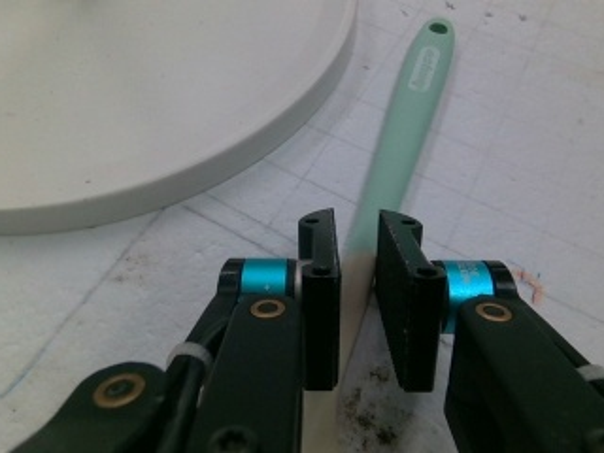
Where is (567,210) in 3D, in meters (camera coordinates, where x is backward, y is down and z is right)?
(-0.121, -0.005, 0.081)

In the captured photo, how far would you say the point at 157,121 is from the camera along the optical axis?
126mm

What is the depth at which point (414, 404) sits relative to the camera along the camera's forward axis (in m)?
0.096

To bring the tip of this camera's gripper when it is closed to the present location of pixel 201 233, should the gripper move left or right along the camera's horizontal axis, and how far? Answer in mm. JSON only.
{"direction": "left", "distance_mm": 43}

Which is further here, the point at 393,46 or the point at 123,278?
the point at 393,46

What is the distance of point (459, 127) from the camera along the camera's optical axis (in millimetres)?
137

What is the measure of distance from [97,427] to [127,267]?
69 millimetres

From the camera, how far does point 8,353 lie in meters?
0.103

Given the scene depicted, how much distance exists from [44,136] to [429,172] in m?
0.117

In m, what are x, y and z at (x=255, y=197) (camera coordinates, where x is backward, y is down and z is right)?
(-0.125, -0.009, -0.014)

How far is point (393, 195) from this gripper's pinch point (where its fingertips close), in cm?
2.4

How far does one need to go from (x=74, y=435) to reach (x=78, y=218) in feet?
0.262

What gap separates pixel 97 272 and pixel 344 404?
0.074 meters

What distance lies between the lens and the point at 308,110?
0.136m

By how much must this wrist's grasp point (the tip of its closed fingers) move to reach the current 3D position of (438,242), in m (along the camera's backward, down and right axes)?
(-0.003, -0.003, 0.025)

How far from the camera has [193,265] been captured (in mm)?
114

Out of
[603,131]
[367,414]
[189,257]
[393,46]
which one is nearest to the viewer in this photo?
[367,414]

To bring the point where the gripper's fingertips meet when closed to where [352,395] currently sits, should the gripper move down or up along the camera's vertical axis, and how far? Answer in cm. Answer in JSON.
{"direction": "down", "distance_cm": 3.3}

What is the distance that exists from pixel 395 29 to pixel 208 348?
147mm

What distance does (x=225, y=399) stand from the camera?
5.1 cm

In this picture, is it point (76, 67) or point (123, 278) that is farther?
point (76, 67)

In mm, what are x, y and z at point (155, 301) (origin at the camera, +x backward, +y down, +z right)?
(-109, 20, -38)

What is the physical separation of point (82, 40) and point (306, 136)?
8.6cm

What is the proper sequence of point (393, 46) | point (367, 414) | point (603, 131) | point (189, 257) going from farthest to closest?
point (393, 46) → point (603, 131) → point (189, 257) → point (367, 414)

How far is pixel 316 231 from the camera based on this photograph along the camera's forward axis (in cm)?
8.7

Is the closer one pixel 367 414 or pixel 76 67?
pixel 367 414

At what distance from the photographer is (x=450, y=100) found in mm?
143
